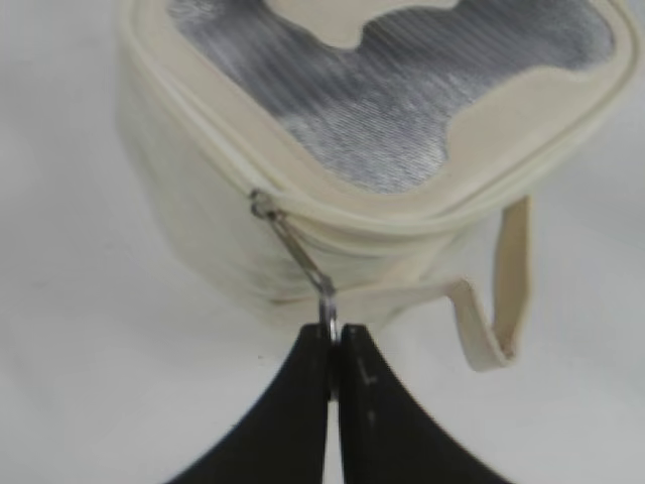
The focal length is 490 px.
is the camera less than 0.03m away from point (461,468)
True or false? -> False.
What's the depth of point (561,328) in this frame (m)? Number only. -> 0.244
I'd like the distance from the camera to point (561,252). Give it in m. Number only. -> 0.265
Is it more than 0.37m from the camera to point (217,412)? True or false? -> False.
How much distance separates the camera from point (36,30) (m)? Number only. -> 0.309
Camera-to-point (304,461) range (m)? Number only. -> 0.067
